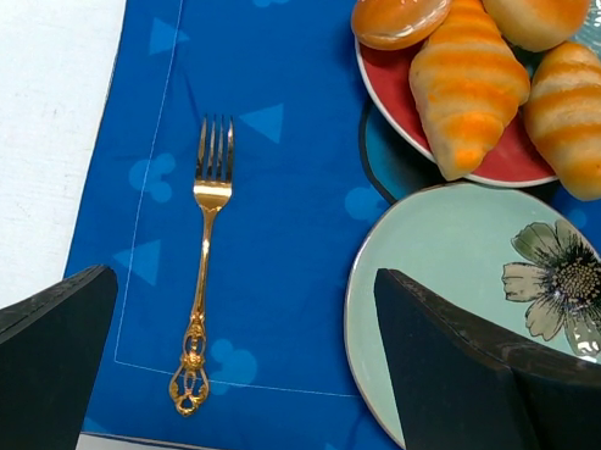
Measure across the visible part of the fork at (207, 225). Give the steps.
Real size ≈ 20.6 cm
Endpoints: (187, 415), (219, 122)
Size in pixels = √((219 - 187)² + (415 - 122)²) = 295 px
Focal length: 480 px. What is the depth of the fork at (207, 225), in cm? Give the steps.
Distance from the camera = focal length × real size / size in pixels = 480 × 20.6 / 295 = 33.5 cm
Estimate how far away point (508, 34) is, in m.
0.352
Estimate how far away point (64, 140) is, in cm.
34.9
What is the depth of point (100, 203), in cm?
33.9
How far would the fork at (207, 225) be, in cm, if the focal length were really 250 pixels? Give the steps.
Distance from the camera = focal length × real size / size in pixels = 250 × 20.6 / 295 = 17.5 cm
